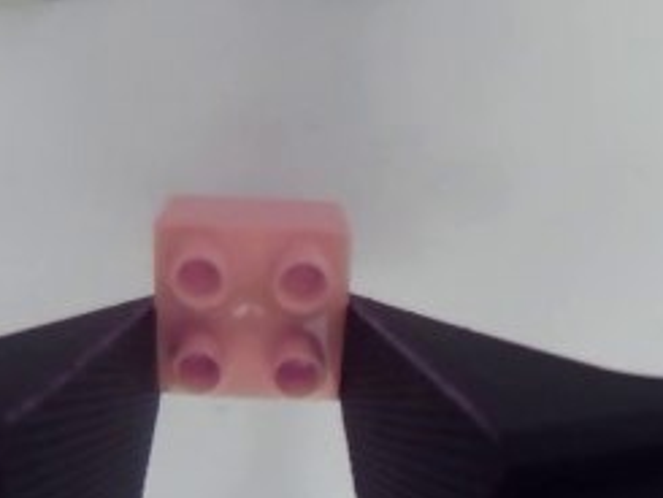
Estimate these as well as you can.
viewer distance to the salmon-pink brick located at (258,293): 9.4 centimeters
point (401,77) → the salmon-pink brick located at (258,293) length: 5.9 centimeters
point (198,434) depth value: 15.0 centimeters
